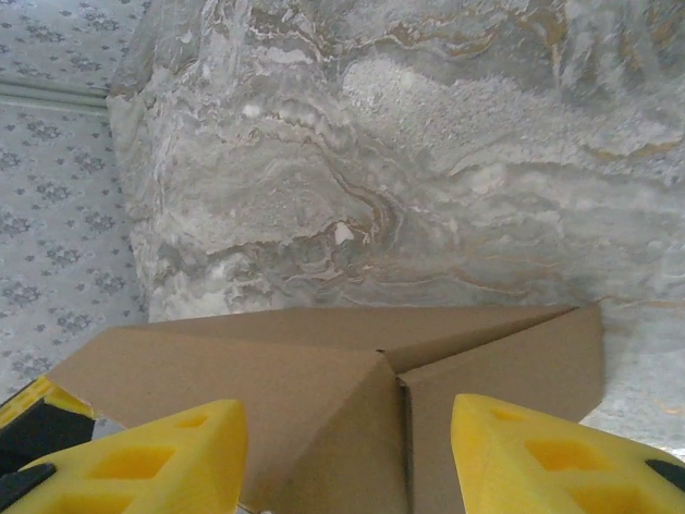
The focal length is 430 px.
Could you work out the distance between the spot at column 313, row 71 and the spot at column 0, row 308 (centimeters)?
Around 63.0 cm
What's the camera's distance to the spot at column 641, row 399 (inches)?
Around 8.2 in
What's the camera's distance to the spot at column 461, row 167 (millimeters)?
Around 268 mm
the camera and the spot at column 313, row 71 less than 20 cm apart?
No
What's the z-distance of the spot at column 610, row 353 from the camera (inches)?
Around 8.5 in
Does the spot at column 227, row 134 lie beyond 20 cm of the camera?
Yes
